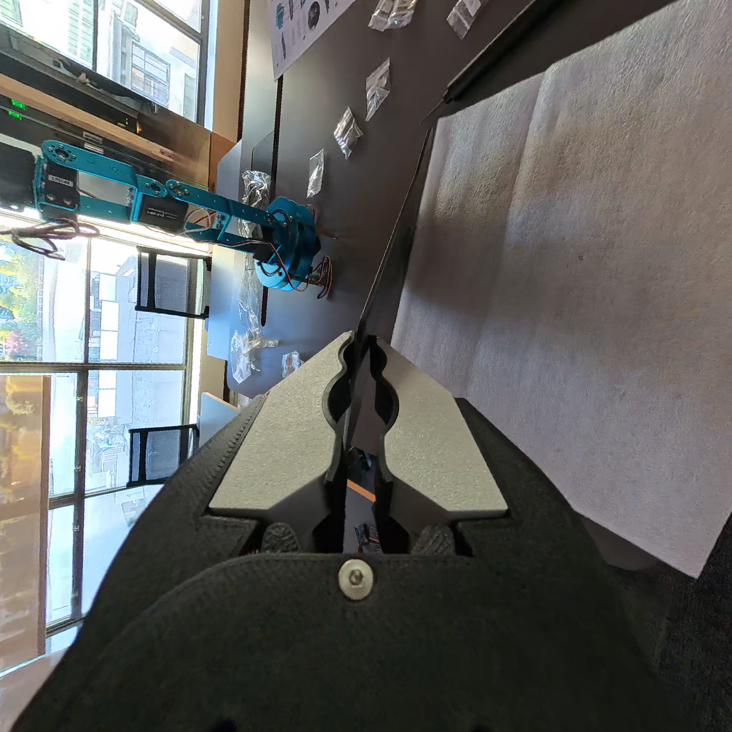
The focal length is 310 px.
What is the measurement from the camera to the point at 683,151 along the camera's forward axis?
19.7 centimetres

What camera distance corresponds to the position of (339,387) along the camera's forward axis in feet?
0.34

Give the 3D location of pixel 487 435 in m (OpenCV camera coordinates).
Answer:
(0.032, 0.019, 0.082)

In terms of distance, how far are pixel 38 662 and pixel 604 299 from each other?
477.4cm

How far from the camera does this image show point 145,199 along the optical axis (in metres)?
0.32

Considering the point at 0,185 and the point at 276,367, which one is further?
the point at 276,367

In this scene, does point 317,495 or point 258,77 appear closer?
point 317,495

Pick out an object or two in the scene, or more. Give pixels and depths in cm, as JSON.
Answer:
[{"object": "thin black plate", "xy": [390, 253], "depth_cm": 26.1}, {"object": "dark matte table", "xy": [348, 198], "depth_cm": 43.1}]

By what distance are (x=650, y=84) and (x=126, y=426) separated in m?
3.91

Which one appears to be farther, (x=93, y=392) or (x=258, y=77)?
(x=93, y=392)

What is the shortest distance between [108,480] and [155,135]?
3.11m

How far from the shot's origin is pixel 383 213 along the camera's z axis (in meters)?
0.38

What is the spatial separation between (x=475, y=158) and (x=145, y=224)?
353mm

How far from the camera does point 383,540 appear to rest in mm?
377

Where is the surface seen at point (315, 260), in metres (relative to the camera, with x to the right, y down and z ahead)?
(-0.080, -0.167, 0.484)

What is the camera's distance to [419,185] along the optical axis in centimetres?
34.2

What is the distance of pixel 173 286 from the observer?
220.3 centimetres

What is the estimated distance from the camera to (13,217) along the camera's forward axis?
141.1 cm
